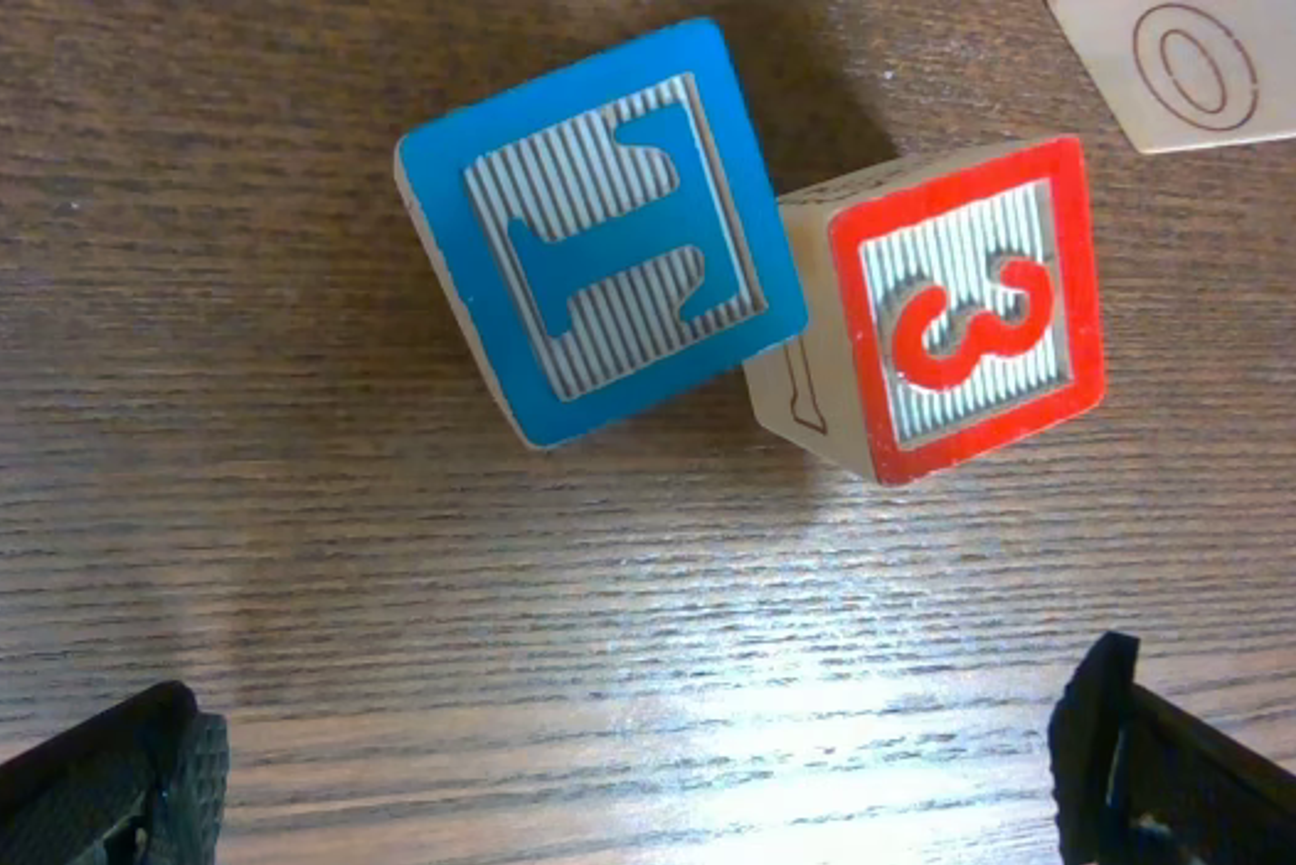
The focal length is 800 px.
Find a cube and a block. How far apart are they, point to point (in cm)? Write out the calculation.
Cube: at (1223, 72), depth ≈ 9.7 cm
Block: at (587, 186), depth ≈ 7.0 cm
Offset in the image plane ≈ 8.1 cm
Depth offset = 9.7 - 7.0 = 2.7 cm
Straight-line distance = √(offset in the image plane² + depth offset²) = √(8.1² + 2.7²) = 8.5 cm
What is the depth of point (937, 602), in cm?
13.0
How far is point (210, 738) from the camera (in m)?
0.09
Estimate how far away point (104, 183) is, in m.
0.09
